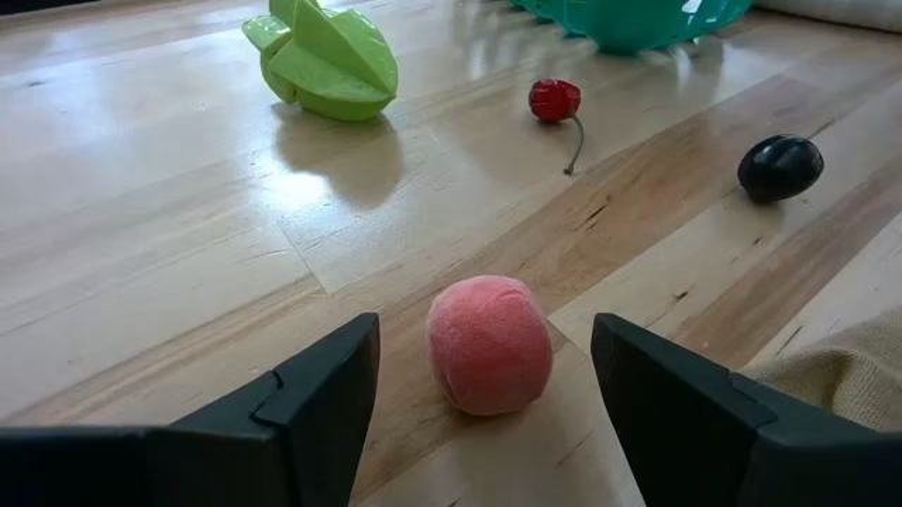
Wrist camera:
<question>fingers to the dark round ball how far</question>
<answer>Something like 129 mm.</answer>
<question>Is the stem less than 60 mm from the gripper's fingertips?</question>
<answer>No</answer>
